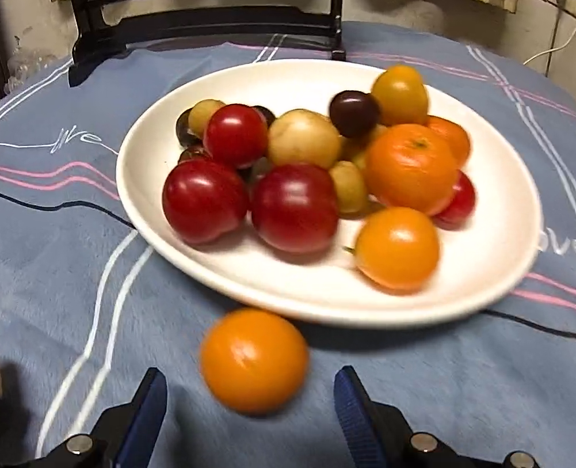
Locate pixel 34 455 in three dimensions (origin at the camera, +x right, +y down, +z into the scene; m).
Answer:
(-0.105, 0.089, 0.097)

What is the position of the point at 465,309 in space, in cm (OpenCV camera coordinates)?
(6.8, 2.6, 12.1)

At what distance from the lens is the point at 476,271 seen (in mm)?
156

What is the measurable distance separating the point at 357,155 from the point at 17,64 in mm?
1576

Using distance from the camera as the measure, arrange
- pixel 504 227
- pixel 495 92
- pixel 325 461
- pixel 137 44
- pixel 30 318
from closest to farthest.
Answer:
pixel 325 461 < pixel 30 318 < pixel 504 227 < pixel 495 92 < pixel 137 44

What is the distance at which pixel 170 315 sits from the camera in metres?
0.148

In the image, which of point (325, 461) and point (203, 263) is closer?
point (325, 461)

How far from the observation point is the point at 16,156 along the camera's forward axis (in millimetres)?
250

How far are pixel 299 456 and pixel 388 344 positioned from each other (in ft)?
0.198

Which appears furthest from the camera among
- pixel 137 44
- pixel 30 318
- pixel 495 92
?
pixel 137 44

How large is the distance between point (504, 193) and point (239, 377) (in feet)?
0.640

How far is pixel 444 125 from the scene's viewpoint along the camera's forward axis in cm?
20.5

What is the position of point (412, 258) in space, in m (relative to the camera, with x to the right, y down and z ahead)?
(0.052, 0.009, 0.143)

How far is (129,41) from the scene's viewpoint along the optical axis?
0.416 m

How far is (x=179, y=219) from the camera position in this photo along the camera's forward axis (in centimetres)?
15.0

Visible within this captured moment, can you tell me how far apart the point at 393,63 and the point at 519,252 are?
319 mm

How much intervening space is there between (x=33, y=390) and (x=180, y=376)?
2.88 inches

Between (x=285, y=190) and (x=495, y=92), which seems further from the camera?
(x=495, y=92)

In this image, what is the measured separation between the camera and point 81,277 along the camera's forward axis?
15.8 centimetres

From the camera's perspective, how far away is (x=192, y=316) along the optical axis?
0.149 m

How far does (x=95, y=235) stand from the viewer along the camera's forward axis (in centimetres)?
17.1

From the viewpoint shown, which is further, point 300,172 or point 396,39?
point 396,39

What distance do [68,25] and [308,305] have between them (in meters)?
1.473
